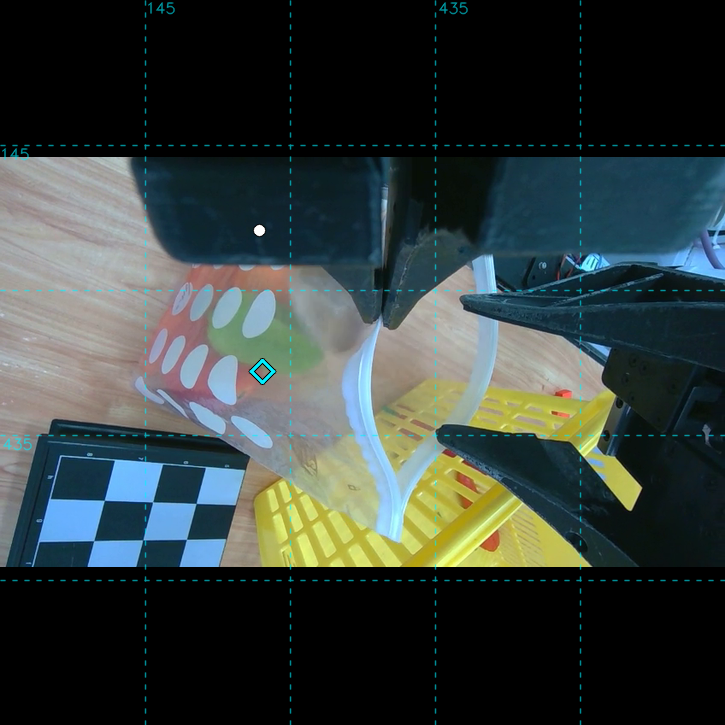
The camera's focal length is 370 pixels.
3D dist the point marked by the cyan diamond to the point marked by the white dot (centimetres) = 15
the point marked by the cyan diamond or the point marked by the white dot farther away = point marked by the cyan diamond
